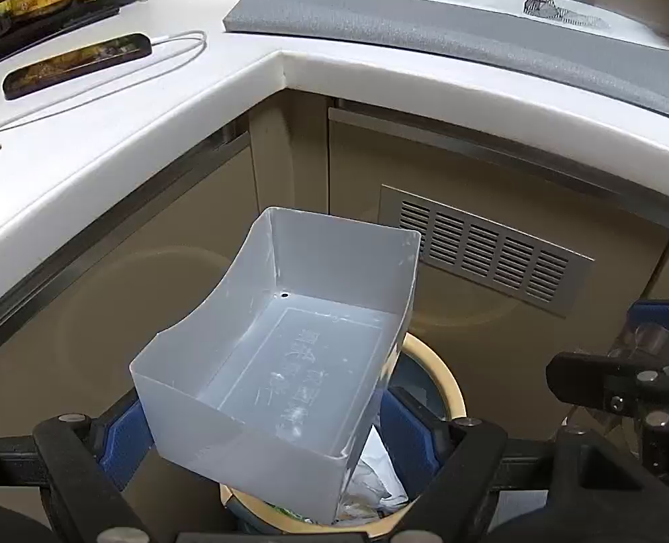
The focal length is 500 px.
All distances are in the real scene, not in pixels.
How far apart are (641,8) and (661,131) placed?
55.8cm

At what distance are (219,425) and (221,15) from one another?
1.923ft

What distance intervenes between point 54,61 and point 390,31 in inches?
14.14

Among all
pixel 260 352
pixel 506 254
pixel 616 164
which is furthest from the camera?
pixel 506 254

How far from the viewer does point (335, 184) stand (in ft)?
1.771

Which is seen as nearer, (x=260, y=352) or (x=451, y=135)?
(x=260, y=352)

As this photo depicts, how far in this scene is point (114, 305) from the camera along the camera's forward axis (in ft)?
1.202

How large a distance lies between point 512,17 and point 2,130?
57.9 cm

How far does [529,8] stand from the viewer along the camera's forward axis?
0.587 m

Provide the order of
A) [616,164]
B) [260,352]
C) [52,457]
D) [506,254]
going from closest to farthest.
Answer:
[52,457]
[260,352]
[616,164]
[506,254]

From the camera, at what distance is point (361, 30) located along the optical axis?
1.461 feet

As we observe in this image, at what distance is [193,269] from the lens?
45.0 cm

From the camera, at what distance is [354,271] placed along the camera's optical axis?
0.626ft

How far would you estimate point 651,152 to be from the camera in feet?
1.072

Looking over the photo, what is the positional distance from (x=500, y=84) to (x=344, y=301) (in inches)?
11.25

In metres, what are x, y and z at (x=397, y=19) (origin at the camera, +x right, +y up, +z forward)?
(0.069, 0.252, 0.457)

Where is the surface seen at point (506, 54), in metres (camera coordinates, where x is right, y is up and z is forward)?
(0.161, 0.195, 0.408)

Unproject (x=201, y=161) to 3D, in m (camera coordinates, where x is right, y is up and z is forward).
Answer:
(-0.112, 0.094, 0.408)

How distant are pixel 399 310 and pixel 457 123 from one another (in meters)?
0.264

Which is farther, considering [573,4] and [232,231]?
[573,4]

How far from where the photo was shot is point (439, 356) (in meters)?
0.631

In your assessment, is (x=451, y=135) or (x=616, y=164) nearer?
(x=616, y=164)

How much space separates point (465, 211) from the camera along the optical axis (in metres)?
0.478
